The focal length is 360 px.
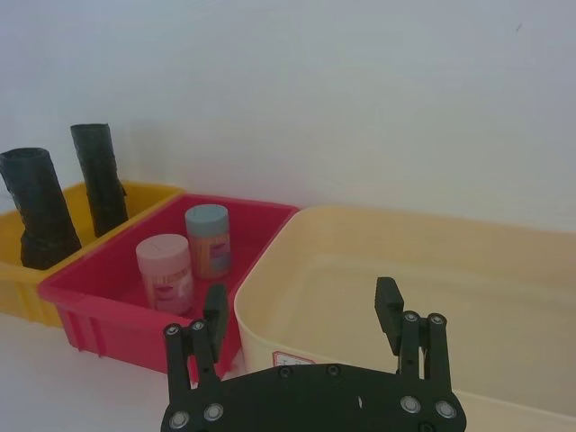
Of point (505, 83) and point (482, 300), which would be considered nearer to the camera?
point (505, 83)

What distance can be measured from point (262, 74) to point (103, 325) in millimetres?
319

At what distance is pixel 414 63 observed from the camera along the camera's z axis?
1.200 feet

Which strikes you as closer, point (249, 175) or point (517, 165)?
point (517, 165)

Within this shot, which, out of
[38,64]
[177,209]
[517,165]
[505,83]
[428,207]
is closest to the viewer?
[505,83]

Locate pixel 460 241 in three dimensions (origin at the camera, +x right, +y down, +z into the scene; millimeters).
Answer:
(203, 30, 418)

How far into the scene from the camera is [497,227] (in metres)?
0.41

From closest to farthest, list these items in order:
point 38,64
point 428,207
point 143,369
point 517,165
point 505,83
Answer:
1. point 143,369
2. point 505,83
3. point 517,165
4. point 428,207
5. point 38,64

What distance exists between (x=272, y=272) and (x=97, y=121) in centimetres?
37.7

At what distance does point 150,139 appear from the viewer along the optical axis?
0.51 m

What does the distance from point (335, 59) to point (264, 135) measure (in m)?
0.13

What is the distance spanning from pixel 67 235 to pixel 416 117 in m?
0.41

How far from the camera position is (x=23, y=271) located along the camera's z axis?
326mm

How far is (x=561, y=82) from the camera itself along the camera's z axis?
0.33m

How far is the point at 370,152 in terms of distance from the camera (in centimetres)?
42.4

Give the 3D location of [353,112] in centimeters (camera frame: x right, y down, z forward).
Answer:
(7.4, -12.1, 41.1)

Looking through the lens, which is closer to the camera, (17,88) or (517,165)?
(517,165)

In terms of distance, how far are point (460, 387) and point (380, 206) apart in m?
0.22

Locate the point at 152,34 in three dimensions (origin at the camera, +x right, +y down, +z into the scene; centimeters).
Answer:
(-17.5, -23.3, 44.9)

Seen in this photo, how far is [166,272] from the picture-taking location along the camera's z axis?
328mm

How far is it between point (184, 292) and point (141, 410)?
10.6 centimetres

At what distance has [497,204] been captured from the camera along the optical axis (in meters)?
0.40

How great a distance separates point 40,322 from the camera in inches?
14.03
